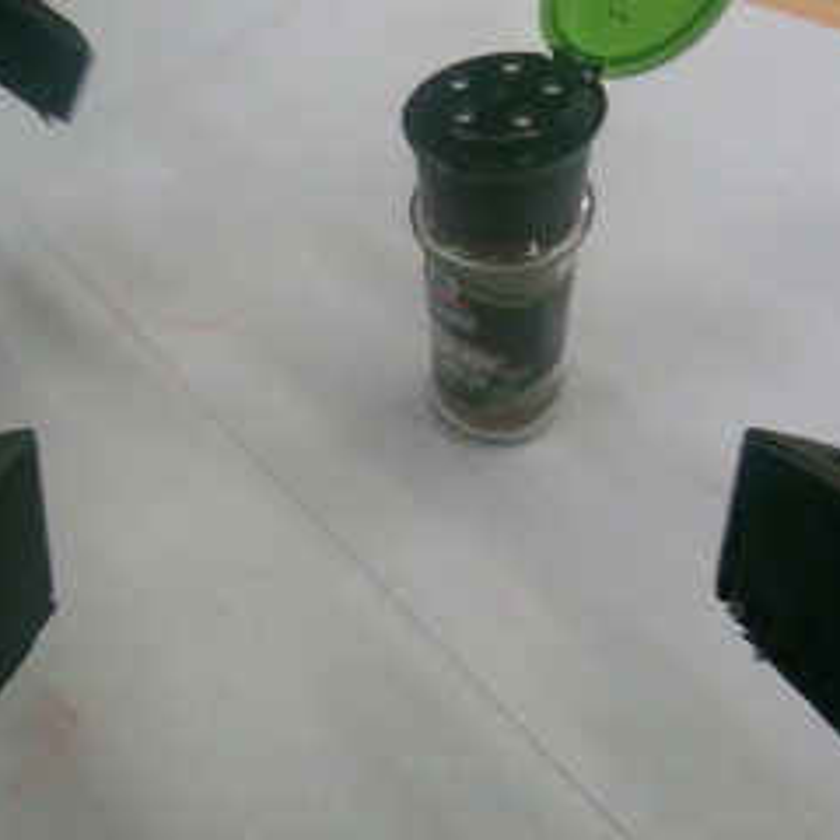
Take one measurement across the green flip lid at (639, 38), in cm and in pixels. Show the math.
True size ≈ 3.0 cm
Endpoints: (547, 38), (698, 38)
Size in the image = 698 - 547 = 151 px
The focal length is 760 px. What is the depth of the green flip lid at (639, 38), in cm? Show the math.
Depth = focal length * true size / size in the image = 760 * 3.0 / 151 = 15.1 cm
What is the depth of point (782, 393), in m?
0.223
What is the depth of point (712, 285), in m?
0.249
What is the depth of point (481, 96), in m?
0.156
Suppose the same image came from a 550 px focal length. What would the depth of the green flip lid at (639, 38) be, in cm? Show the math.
Depth = focal length * true size / size in the image = 550 * 3.0 / 151 = 10.9 cm
